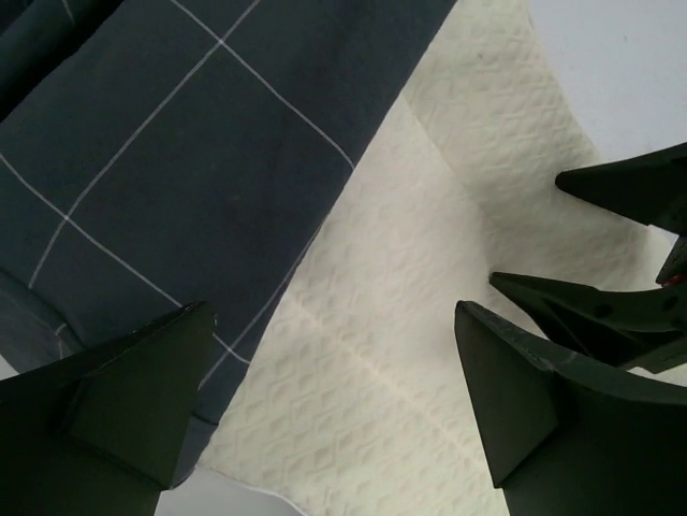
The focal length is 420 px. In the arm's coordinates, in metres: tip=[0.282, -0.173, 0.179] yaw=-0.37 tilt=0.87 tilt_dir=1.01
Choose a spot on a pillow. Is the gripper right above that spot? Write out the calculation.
Pillow: at (429, 280)
Spot straight below the gripper: (303, 287)
Gap right in the image ≈ 0.077 m
Gap up in the image ≈ 0.002 m
Image right, in the arm's axes = (cos(yaw), sin(yaw)) = (cos(-0.37), sin(-0.37)) = (0.932, -0.362)
Image up, in the arm's axes = (-sin(yaw), cos(yaw)) = (0.362, 0.932)
Move = gap right × image right + gap up × image up = 0.077 × (0.932, -0.362) + 0.002 × (0.362, 0.932) = (0.072, -0.026) m
New position = tip + move = (0.282, -0.173) + (0.072, -0.026) = (0.354, -0.199) m
Distance to move = √(0.072² + (-0.026)²) = 0.077 m
Lined up (within 0.02 m)? 0.077 ≥ 0.02, so no
